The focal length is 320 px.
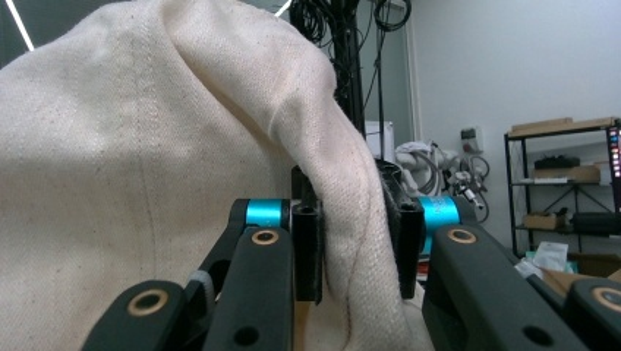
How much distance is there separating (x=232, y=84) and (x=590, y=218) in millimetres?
3160

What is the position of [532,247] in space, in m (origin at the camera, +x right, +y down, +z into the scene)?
(1.937, 0.640, 2.759)

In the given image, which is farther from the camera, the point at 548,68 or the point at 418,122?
the point at 418,122

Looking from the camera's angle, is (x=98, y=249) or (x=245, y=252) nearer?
(x=245, y=252)

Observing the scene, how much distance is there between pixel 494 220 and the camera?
3117mm

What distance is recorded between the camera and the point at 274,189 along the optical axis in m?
0.14

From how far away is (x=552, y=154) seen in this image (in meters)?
2.76

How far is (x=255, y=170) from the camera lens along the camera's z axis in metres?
0.14

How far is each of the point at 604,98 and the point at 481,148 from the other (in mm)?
994

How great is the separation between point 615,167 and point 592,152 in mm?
1661

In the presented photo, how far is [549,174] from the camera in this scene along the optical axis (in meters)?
2.66

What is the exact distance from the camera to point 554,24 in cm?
270.2

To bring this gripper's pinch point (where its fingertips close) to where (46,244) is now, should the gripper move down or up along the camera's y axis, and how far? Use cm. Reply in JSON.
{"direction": "down", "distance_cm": 2.1}

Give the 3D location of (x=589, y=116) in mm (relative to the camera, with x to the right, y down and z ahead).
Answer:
(2233, -470, 2530)

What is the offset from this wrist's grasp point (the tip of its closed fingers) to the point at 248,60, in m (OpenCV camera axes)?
(-0.033, -0.052, 0.013)

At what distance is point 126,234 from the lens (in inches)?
5.11

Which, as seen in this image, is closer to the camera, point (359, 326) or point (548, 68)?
point (359, 326)

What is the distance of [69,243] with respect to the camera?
0.411 feet

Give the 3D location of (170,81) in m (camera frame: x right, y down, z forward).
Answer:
(-0.058, -0.039, 0.132)

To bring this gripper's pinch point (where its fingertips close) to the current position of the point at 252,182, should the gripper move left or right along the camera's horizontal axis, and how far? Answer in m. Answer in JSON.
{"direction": "left", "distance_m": 0.034}

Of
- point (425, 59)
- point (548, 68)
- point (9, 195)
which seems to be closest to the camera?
point (9, 195)

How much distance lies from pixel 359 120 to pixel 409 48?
301.8 cm

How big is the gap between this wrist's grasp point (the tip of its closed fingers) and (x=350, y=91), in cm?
124.7

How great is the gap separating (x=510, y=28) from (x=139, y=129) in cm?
371.3

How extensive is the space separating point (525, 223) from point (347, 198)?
3.24 m

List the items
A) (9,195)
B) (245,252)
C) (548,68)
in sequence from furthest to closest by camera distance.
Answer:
(548,68)
(9,195)
(245,252)

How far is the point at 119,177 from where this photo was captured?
12.6 centimetres
